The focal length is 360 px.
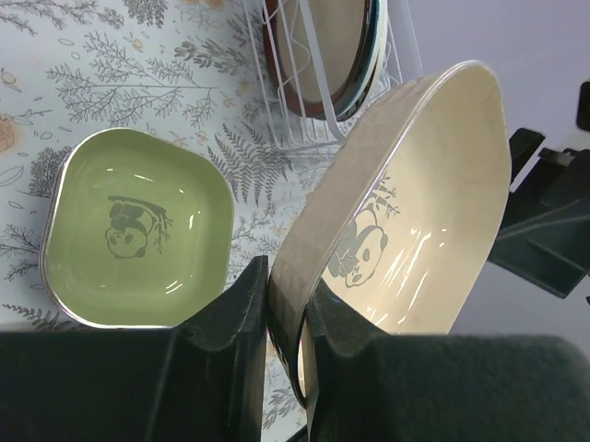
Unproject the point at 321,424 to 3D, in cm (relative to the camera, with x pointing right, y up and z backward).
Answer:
(0.7, -4.0, -7.2)

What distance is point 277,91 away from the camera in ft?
1.465

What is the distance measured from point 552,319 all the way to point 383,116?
73.4 centimetres

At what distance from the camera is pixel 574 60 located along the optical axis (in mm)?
600

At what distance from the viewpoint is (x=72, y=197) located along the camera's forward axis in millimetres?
255

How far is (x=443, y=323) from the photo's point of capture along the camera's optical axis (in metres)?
0.204

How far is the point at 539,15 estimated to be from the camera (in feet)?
2.049

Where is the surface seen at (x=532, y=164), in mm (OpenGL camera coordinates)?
(212, 52, -310)

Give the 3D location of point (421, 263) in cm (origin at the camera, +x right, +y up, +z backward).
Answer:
(7.9, -2.3, -21.4)

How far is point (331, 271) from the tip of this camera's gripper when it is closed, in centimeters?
3.0

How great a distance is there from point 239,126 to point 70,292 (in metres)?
0.253

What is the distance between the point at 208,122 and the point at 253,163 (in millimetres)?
73

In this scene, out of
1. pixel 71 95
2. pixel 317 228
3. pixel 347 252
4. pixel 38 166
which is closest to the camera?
pixel 317 228

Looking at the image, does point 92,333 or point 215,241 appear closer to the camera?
point 92,333

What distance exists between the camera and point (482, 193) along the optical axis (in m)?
0.197

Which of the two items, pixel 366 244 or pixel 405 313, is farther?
pixel 405 313

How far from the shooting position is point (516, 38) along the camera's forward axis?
648 millimetres

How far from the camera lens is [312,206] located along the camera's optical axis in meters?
0.118

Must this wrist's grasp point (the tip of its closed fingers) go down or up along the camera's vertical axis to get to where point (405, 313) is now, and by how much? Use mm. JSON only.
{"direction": "down", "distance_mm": 34}

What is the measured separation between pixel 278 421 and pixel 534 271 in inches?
12.40

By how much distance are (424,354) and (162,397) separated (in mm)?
24

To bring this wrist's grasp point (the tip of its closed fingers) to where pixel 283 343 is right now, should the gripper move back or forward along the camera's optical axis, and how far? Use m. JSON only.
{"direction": "back", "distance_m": 0.038}

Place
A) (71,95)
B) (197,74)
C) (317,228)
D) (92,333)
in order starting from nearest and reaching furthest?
(92,333) → (317,228) → (71,95) → (197,74)

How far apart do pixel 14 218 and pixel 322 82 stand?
285 millimetres

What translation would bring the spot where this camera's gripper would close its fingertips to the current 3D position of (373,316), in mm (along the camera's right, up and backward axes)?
(49, -33, -52)

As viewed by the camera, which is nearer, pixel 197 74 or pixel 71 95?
pixel 71 95

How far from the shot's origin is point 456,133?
0.170 m
